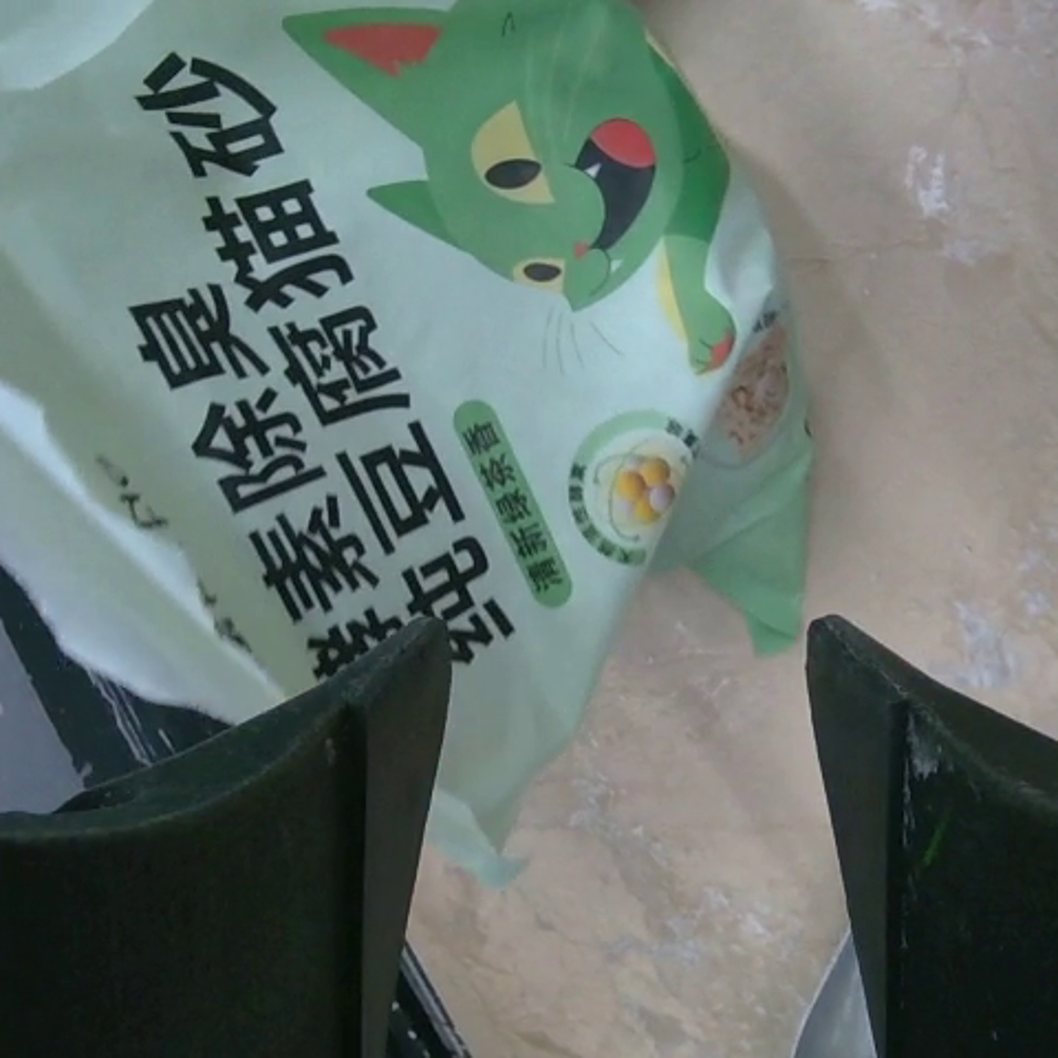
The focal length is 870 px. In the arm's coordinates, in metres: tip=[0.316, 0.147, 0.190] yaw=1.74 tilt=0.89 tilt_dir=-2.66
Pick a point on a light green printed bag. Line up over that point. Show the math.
Light green printed bag: pixel (338, 325)
Where the gripper would land: (799, 559)
Offset right in the image ≈ -0.079 m
Offset up in the image ≈ 0.062 m
Image right, in the arm's axes = (cos(yaw), sin(yaw)) = (cos(1.74), sin(1.74)) = (-0.168, 0.986)
Image up, in the arm's axes = (-sin(yaw), cos(yaw)) = (-0.986, -0.168)
Move = offset right * image right + offset up * image up = -0.079 * (-0.168, 0.986) + 0.062 * (-0.986, -0.168) = (-0.048, -0.088) m
Goal = tip + move = (0.316, 0.147) + (-0.048, -0.088) = (0.268, 0.059) m
Length of the move = sqrt((-0.048)^2 + (-0.088)^2) = 0.100 m
Lined up already (within 0.02 m)? 0.100 >= 0.02, so no
